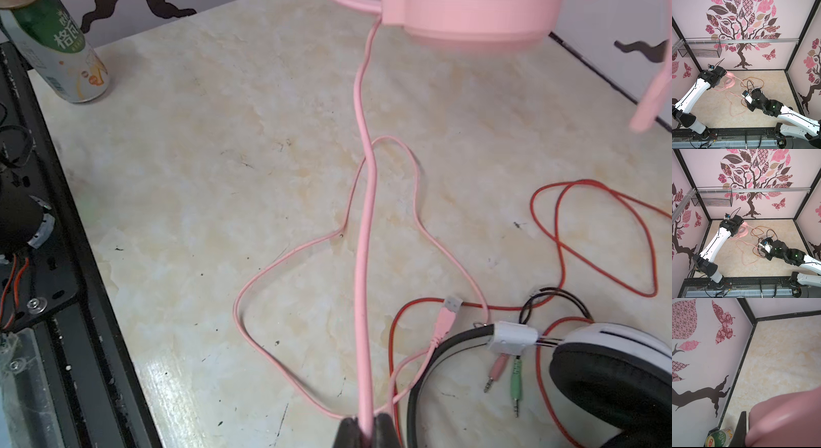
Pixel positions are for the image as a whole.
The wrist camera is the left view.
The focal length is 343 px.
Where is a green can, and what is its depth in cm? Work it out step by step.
Pixel: (49, 43)
Edges: (25, 58), (72, 17)
Size in pixels = sqrt((72 - 25)^2 + (58 - 17)^2) = 62 px
Real size: about 6.6 cm
Distance from the camera = focal length * real size / size in pixels = 343 * 6.6 / 62 = 36.5 cm
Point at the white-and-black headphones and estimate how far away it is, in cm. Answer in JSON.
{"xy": [632, 424], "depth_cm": 28.5}
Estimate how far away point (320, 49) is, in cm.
51.7
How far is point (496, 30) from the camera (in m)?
0.19
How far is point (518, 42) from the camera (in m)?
0.20
